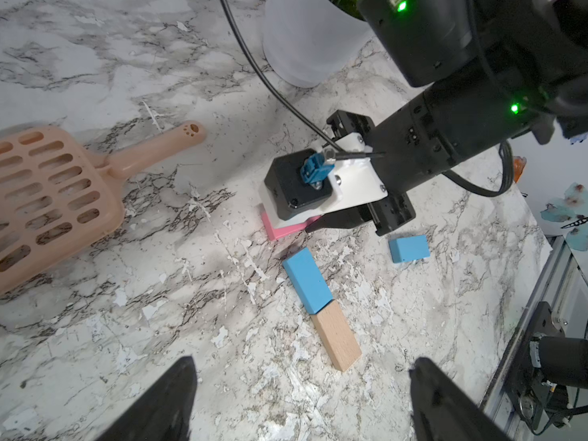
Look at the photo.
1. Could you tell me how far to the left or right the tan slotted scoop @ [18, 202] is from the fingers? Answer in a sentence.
To line the gripper up with the tan slotted scoop @ [18, 202], it needs to move 191 millimetres left.
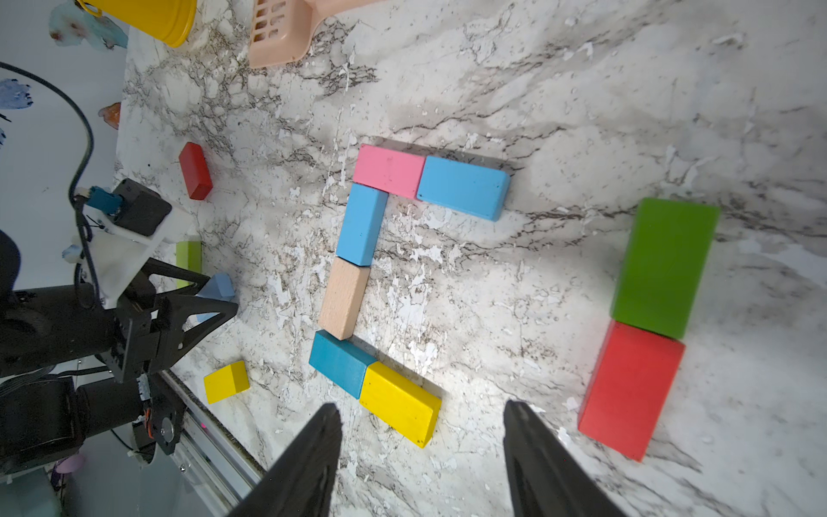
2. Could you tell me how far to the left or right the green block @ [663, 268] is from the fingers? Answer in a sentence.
To line the gripper up with the green block @ [663, 268], it needs to move 119 millimetres right.
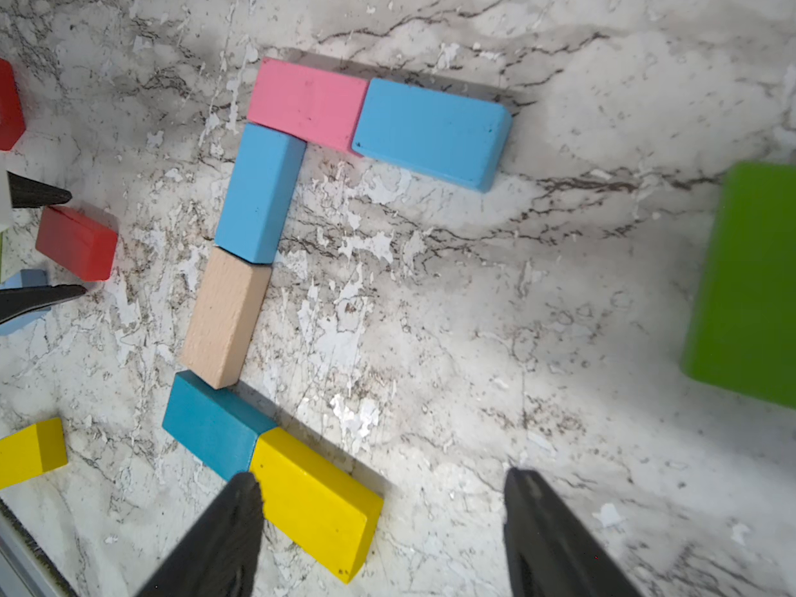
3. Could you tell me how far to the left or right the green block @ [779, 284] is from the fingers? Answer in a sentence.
To line the gripper up with the green block @ [779, 284], it needs to move 110 millimetres right.
